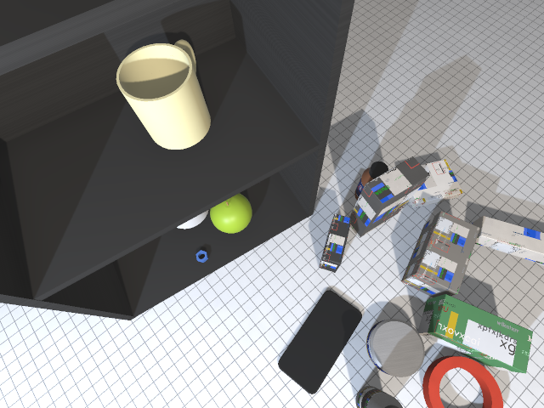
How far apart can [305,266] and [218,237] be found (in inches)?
6.80

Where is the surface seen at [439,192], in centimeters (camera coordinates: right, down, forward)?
(31.9, -2.2, 61.9)

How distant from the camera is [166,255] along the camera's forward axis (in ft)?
2.004

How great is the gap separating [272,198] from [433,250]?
11.84 inches

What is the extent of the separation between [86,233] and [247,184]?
194 millimetres

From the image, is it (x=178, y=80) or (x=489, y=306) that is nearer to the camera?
(x=178, y=80)

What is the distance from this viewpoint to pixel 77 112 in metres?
0.443

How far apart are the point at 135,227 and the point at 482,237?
1.859ft

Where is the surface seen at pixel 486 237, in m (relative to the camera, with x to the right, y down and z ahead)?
(0.376, 0.059, 0.569)

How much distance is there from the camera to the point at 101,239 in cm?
37.0

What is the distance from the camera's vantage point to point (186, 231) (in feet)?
2.059

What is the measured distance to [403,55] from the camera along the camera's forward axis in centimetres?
79.4

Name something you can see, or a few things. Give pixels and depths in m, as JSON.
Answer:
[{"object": "can", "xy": [395, 348], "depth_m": 0.511}, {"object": "box", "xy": [441, 256], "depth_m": 0.522}, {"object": "phone", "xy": [320, 342], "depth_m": 0.544}]

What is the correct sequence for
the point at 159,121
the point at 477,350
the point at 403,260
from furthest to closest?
the point at 403,260 > the point at 477,350 > the point at 159,121

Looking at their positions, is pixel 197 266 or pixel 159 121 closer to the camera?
pixel 159 121

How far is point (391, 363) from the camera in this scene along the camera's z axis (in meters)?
0.503

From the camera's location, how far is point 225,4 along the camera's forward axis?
1.425 feet

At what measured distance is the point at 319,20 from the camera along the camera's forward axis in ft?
0.892
